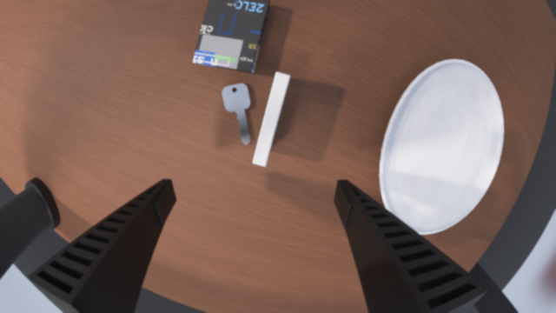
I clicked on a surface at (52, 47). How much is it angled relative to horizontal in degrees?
Roughly 0°.
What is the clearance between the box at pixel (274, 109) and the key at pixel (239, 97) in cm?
Roughly 0.6 centimeters.
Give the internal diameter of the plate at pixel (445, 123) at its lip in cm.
Roughly 18.4 centimeters.
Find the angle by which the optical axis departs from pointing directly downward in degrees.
Roughly 18°.
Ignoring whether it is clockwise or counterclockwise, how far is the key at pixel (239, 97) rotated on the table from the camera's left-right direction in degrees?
Roughly 80°.
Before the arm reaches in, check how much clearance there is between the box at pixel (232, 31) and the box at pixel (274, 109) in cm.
Roughly 1.8 centimeters.
